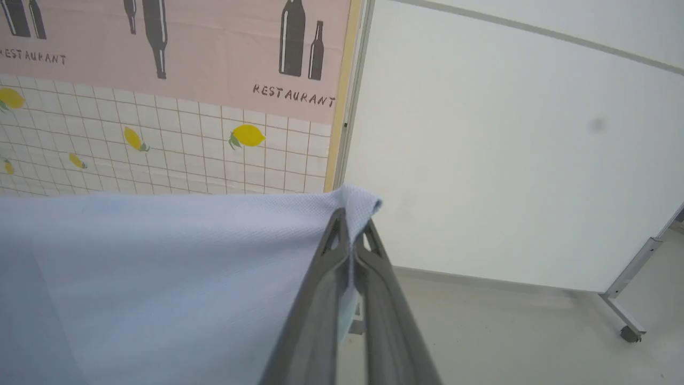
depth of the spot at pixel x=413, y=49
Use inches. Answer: Around 25.3 inches
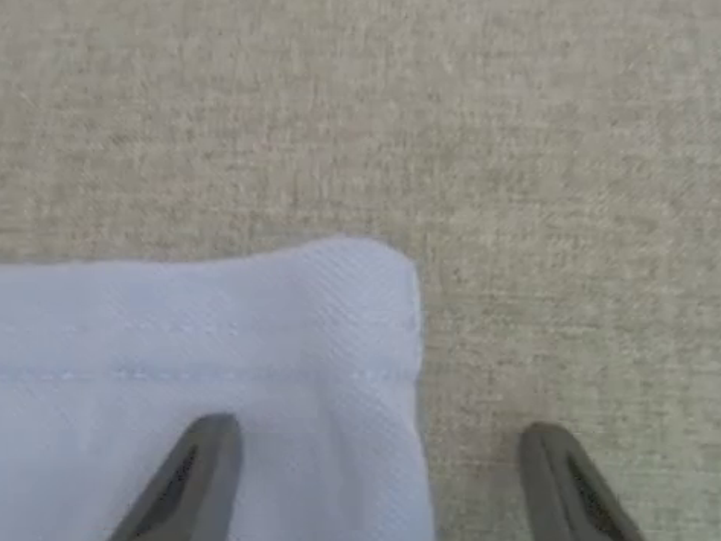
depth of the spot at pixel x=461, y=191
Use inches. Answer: Around 5.7 inches
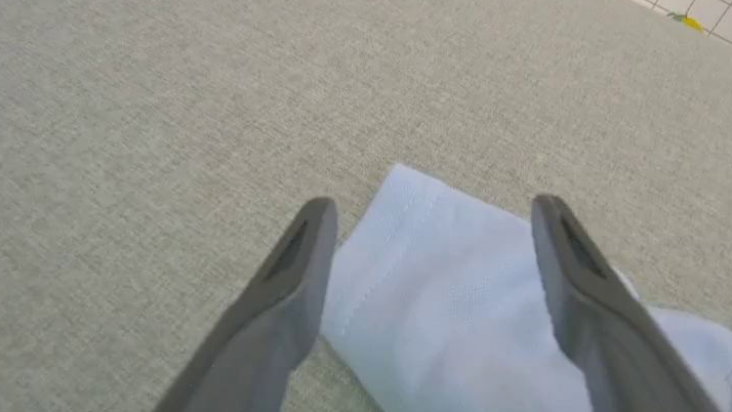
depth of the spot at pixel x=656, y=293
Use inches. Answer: Around 6.7 inches
